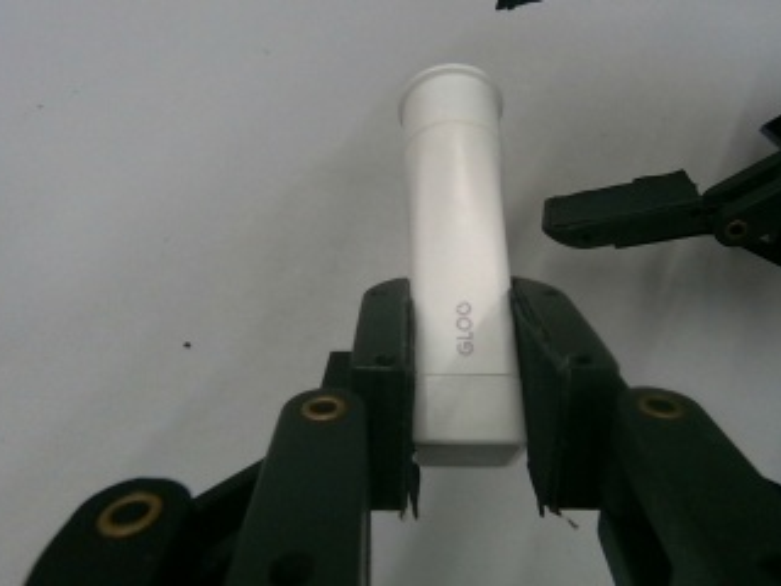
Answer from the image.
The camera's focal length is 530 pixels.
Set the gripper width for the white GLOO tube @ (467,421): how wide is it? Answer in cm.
1.6 centimeters
